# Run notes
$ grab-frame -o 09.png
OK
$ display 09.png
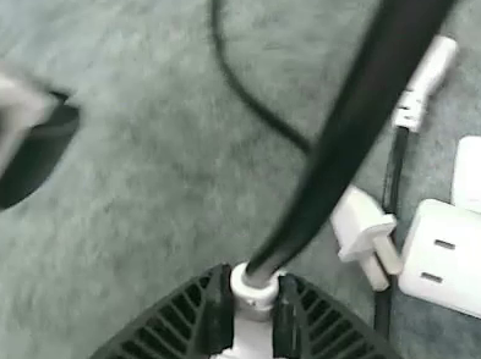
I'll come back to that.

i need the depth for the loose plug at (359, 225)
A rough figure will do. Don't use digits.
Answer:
eight inches
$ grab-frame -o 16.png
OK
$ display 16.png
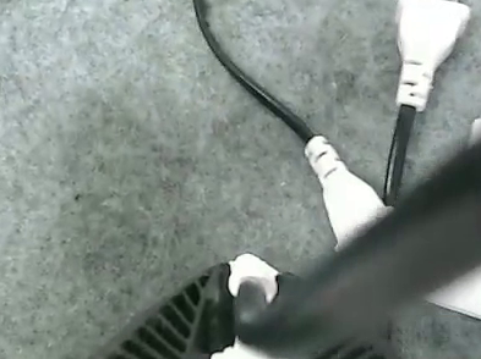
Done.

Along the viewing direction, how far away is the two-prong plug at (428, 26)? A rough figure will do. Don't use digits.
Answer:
seven inches
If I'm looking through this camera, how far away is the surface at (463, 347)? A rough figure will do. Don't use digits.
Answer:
seven inches
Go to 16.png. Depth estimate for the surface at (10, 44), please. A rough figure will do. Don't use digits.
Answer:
nine inches
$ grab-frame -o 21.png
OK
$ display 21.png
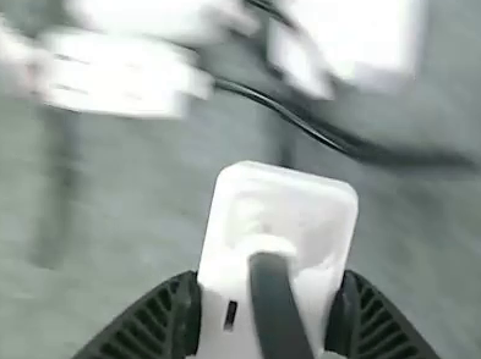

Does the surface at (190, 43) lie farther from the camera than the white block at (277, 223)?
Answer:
yes
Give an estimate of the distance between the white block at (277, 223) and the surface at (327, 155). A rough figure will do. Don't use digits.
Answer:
five inches
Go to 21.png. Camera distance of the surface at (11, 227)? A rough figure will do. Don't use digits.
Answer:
ten inches
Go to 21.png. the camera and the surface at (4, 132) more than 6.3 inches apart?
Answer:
yes
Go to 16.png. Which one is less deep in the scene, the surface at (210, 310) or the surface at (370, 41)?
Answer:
the surface at (210, 310)
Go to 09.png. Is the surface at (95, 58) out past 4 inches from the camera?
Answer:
yes
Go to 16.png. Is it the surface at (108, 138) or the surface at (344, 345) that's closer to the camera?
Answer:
the surface at (344, 345)
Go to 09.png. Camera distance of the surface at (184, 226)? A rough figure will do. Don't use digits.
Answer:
eight inches
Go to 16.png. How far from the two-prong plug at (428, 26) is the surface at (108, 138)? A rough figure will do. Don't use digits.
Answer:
five inches
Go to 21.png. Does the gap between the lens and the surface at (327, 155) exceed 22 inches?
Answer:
no
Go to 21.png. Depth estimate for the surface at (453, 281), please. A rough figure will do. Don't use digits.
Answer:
nine inches
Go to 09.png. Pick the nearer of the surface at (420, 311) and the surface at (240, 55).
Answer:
the surface at (420, 311)
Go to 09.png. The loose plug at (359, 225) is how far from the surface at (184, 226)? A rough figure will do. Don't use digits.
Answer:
three inches
